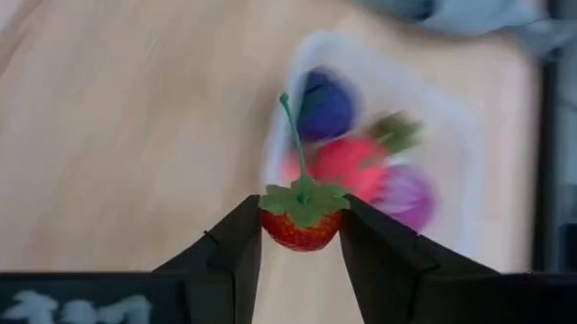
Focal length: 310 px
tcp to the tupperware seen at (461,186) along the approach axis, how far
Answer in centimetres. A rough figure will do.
about 19cm
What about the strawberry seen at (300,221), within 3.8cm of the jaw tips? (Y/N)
Y
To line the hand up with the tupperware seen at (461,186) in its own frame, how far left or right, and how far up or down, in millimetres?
182mm right; 84mm down
